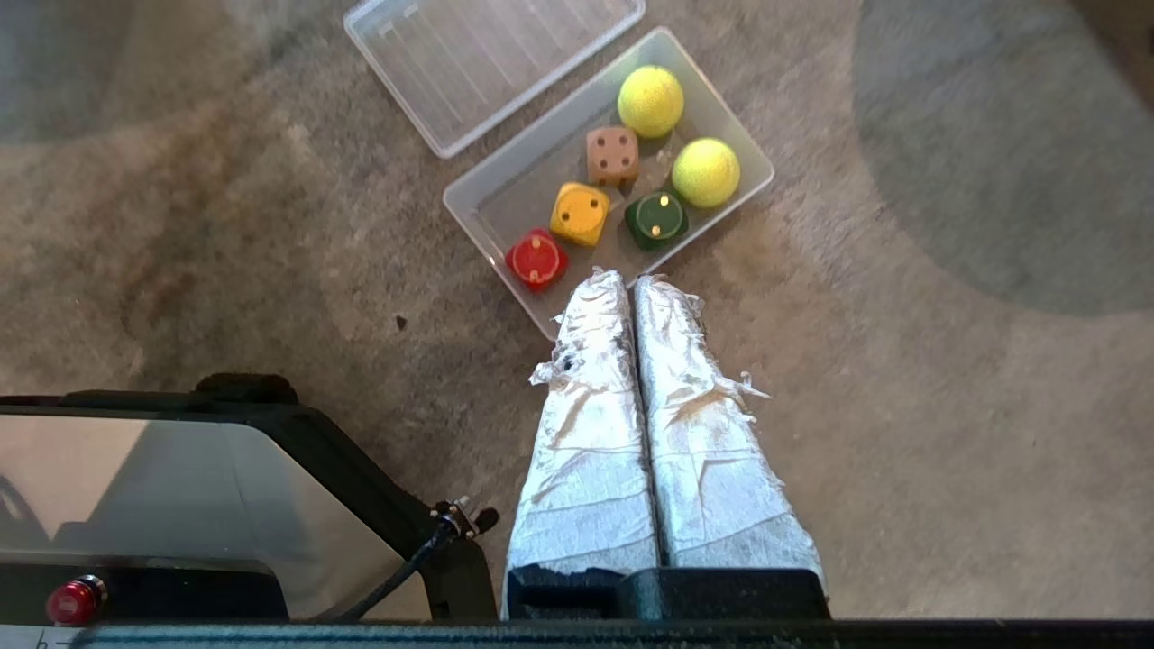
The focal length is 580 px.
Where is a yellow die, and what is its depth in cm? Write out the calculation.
Position in the image: (582, 204)
Endpoints: (570, 240), (588, 186)
Size in pixels = sqrt((588 - 570)^2 + (240 - 186)^2) = 57 px
True size: about 5.5 cm
Distance = focal length * true size / size in pixels = 580 * 5.5 / 57 = 56.0 cm
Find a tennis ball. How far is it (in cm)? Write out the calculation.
Position in the image: (651, 100)
Endpoints: (626, 126), (675, 77)
Size in pixels = sqrt((675 - 626)^2 + (126 - 77)^2) = 69 px
True size: about 6.4 cm
Distance = focal length * true size / size in pixels = 580 * 6.4 / 69 = 53.8 cm
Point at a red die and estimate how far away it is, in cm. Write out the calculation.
Position in the image: (535, 258)
Endpoints: (520, 242), (555, 279)
Size in pixels = sqrt((555 - 520)^2 + (279 - 242)^2) = 51 px
True size: about 5.0 cm
Distance = focal length * true size / size in pixels = 580 * 5.0 / 51 = 56.9 cm
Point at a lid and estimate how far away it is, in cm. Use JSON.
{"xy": [466, 55], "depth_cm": 61.9}
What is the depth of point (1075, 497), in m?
0.634
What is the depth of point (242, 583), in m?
0.380
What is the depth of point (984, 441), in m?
0.629
